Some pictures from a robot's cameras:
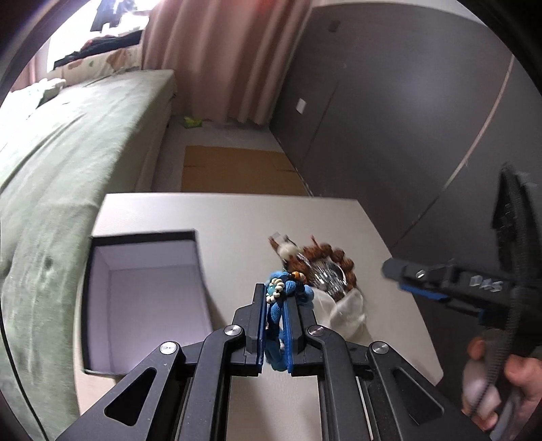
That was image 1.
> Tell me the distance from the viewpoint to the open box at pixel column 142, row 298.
165 mm
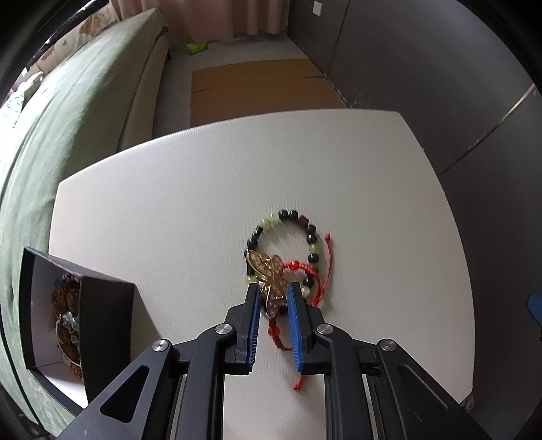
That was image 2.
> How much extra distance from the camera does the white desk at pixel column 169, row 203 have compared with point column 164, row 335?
25 mm
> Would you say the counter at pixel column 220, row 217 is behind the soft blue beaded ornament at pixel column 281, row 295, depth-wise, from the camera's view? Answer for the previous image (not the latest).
yes
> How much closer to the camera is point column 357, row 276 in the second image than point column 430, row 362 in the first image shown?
53 mm
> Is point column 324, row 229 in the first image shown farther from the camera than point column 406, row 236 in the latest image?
yes
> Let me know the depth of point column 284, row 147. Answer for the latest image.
166 mm
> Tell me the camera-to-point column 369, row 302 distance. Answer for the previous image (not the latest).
241 mm
